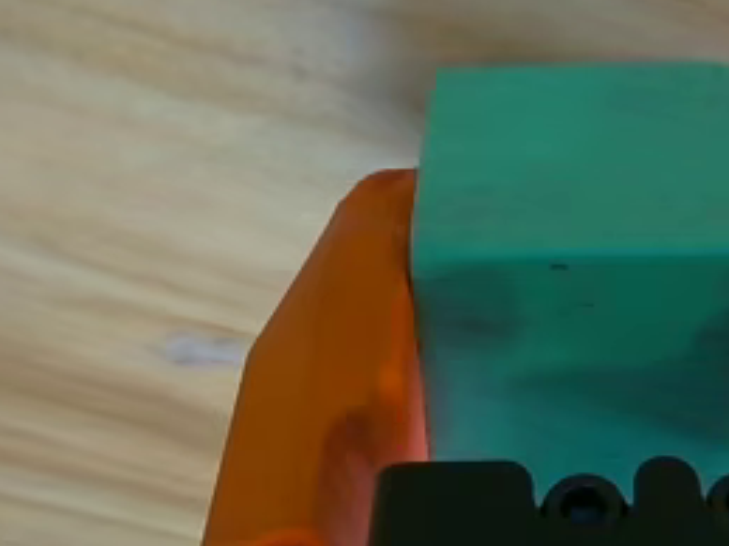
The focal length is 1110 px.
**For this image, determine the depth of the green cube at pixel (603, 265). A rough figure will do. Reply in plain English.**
The estimated depth of the green cube at pixel (603, 265) from the camera is 11cm.

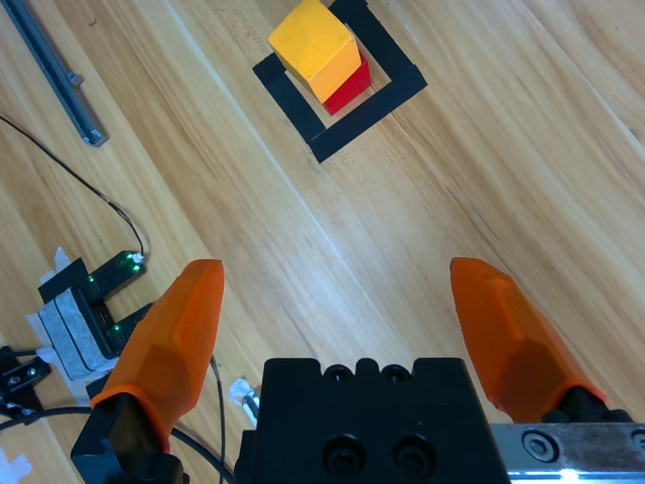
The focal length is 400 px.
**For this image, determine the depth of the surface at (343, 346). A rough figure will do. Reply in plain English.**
The estimated depth of the surface at (343, 346) from the camera is 31cm.

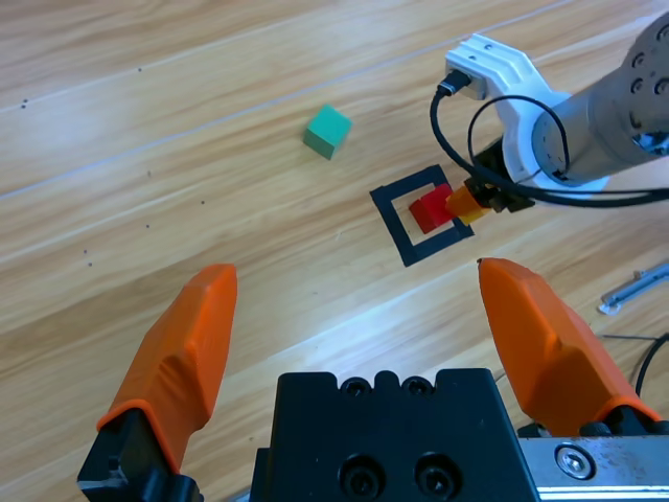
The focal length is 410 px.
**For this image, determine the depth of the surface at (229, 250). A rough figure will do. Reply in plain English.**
The estimated depth of the surface at (229, 250) from the camera is 47cm.

